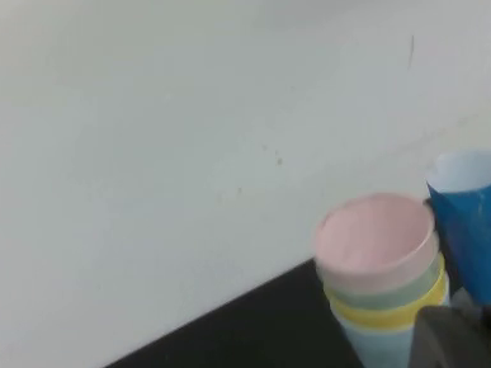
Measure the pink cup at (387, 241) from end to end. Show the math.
True span ≈ 7.6 cm
Edge pixels: (317, 257), (433, 231)
Span in the image = √((433 - 317)² + (257 - 231)²) = 119 px
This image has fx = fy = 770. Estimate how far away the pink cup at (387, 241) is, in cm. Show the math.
Depth = focal length · true span / span in the image = 770 · 7.6 / 119 = 49.2 cm
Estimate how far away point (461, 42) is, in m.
0.726
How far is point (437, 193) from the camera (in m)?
0.555
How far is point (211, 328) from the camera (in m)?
0.701
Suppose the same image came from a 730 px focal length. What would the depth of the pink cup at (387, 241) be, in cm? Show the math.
Depth = focal length · true span / span in the image = 730 · 7.6 / 119 = 46.6 cm
